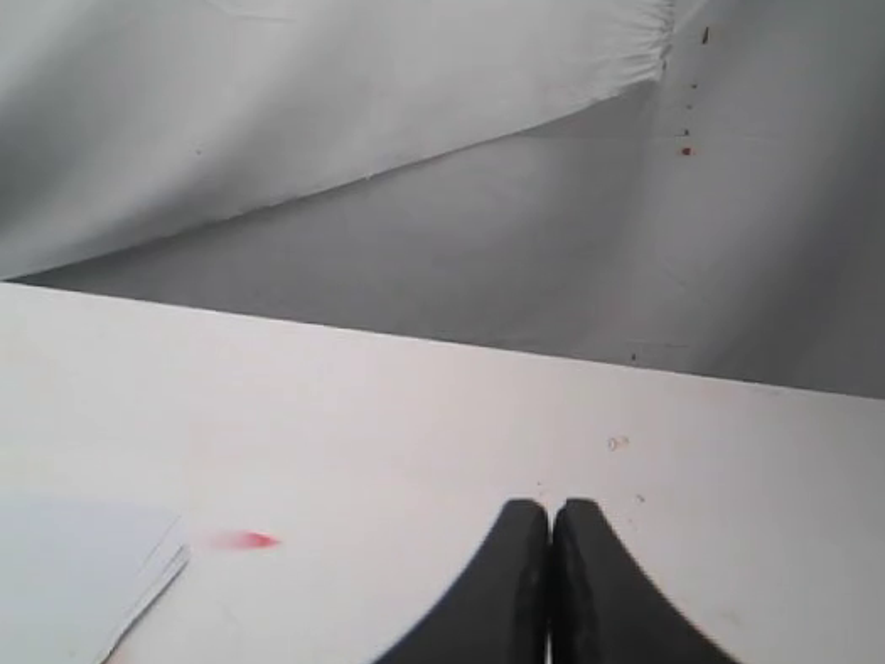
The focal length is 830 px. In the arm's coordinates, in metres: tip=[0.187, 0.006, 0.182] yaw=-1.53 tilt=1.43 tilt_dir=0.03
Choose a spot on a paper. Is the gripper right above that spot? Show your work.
Paper: pixel (85, 565)
Going straight down, the gripper lands: below the image
Offset right in the image ≈ -0.189 m
Offset up in the image ≈ 0.218 m
Image right, in the arm's axes = (cos(yaw), sin(yaw)) = (cos(-1.53), sin(-1.53)) = (0.041, -0.999)
Image up, in the arm's axes = (-sin(yaw), cos(yaw)) = (0.999, 0.041)
Move = offset right × image right + offset up × image up = -0.189 × (0.041, -0.999) + 0.218 × (0.999, 0.041) = (0.210, 0.198) m
New position = tip + move = (0.187, 0.006) + (0.210, 0.198) = (0.397, 0.204) m
Length of the move = √(0.210² + 0.198²) = 0.289 m
Lined up (within 0.02 m)? 0.289 ≥ 0.02, so no
